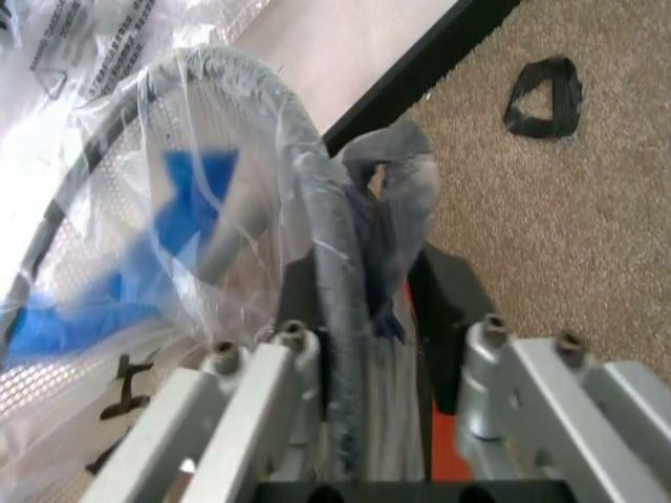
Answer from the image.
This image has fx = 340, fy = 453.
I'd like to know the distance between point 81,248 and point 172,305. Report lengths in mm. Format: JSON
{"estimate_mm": 53}
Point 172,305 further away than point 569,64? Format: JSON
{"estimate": false}
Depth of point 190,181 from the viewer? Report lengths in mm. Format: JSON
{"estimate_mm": 179}
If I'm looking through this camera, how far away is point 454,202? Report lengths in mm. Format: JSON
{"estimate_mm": 335}
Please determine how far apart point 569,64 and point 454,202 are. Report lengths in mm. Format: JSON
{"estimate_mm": 134}
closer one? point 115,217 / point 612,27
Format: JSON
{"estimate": "point 115,217"}
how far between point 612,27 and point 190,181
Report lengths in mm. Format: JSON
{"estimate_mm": 355}
